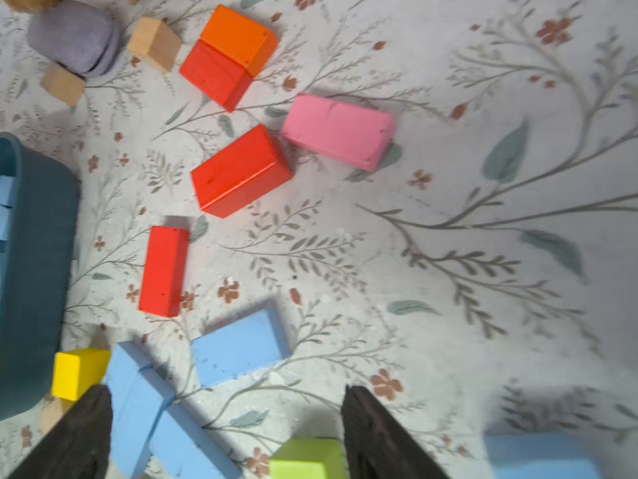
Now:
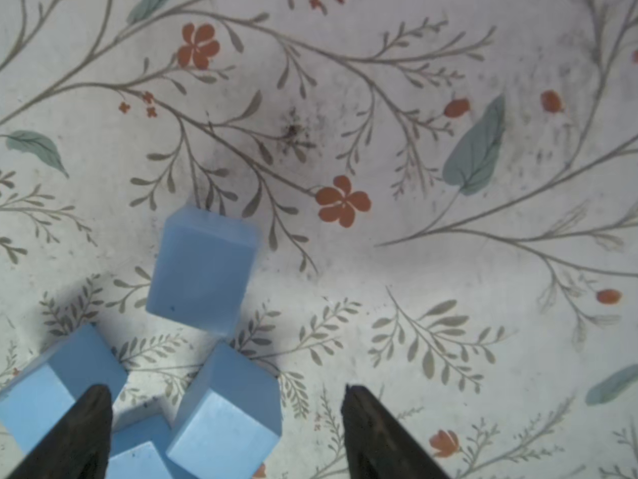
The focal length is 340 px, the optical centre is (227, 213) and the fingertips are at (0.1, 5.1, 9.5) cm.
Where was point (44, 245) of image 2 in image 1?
[530, 335]
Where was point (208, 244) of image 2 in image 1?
out of view
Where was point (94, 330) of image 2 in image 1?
[573, 445]
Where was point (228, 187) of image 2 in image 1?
out of view
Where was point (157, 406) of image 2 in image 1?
out of view
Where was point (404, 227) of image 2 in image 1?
out of view
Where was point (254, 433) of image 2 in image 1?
out of view
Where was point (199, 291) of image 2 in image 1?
out of view
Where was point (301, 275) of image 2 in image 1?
out of view
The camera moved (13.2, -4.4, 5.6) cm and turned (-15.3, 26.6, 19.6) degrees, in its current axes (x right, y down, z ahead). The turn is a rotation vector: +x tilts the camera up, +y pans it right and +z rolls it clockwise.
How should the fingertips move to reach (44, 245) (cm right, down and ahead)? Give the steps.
In image 1: (530, 335)
Lens distortion: small
With the camera's turn undone = (530, 335) rotated by (15.3, -26.6, -19.6) degrees = (320, 166)
Parallax in x = 320 - 44 = 276 px
Pixels from centre = 320 - 227 = 93 px
Depth = (focal length * move right - pixels from centre * move ahead) / parallax = (340 * 13.2 - 93 * 5.6) / 276 = (4488 - 520.8) / 276 = 3967.2 / 276 = 14.4 cm
Right of the camera = (x - centre x) * depth / focal length = (44 - 227) * 14.4 / 340 = -7.8 cm
Down from the camera = (y - centre y) * depth / focal length = (245 - 213) * 14.4 / 340 = 1.4 cm
Offset = (right, down, depth) - fingertips = (-7.8, 1.4, 14.4) - (0.1, 5.1, 9.5) = (-7.9, -3.7, 4.9) cm
Between the fingers? no
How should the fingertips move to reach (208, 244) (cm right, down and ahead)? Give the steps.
In image 1: out of view, so can't triangulate
Estimated depth: about 10.7 cm
Right of the camera = (x - centre x) * depth / focal length = (208 - 227) * 10.7 / 340 = -0.6 cm
Down from the camera = (y - centre y) * depth / focal length = (244 - 213) * 10.7 / 340 = 1.0 cm
Offset = (right, down, depth) - fingertips = (-0.6, 1.0, 10.7) - (0.1, 5.1, 9.5) = (-0.7, -4.1, 1.2) cm
Between the fingers? no
